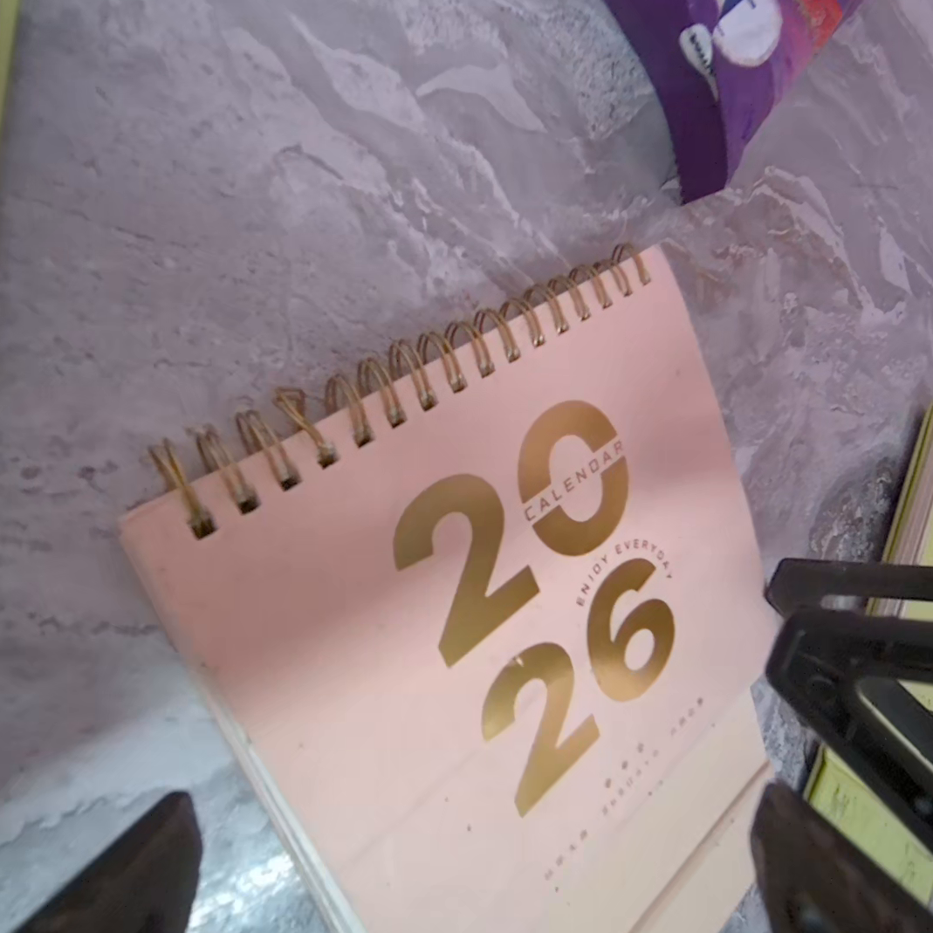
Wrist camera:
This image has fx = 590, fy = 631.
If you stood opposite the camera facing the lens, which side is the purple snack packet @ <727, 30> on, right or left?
left
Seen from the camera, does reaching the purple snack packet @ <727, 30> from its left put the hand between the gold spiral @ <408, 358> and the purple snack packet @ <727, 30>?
yes
